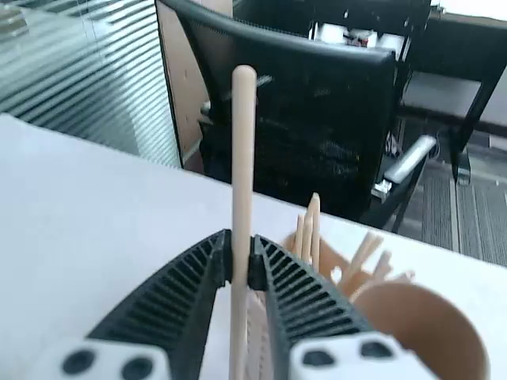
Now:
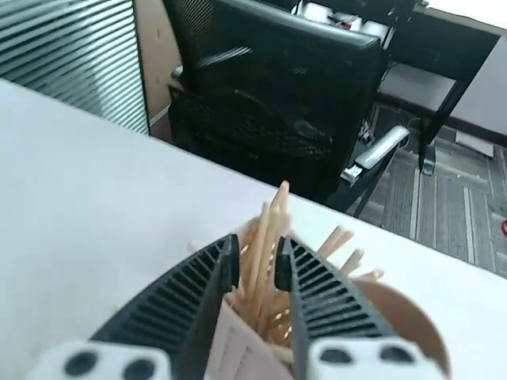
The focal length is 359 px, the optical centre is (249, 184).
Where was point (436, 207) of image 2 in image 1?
[477, 216]
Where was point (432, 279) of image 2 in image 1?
[471, 284]
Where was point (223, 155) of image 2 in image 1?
[255, 181]
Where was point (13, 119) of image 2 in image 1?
[67, 165]
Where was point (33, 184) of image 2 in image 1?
[90, 220]
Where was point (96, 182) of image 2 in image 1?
[143, 214]
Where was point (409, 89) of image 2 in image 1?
[434, 100]
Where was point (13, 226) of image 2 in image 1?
[76, 258]
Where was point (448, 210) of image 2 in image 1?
[490, 219]
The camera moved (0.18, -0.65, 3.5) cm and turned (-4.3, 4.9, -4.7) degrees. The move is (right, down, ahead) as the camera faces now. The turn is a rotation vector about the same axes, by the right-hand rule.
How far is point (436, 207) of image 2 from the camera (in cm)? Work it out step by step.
In image 1: (477, 216)
Lens distortion: small
Corrected for the turn = (477, 216) rotated by (4.3, -4.9, 4.7) degrees = (433, 204)
Parallax in x = 433 - 436 = -3 px, too small to triangulate
Depth ≈ 161.3 cm
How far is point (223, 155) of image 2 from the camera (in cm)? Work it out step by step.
In image 1: (255, 181)
Lens distortion: small
Corrected for the turn = (255, 181) rotated by (4.3, -4.9, 4.7) degrees = (226, 153)
Parallax in x = 226 - 223 = 3 px, too small to triangulate
Depth ≈ 80.7 cm
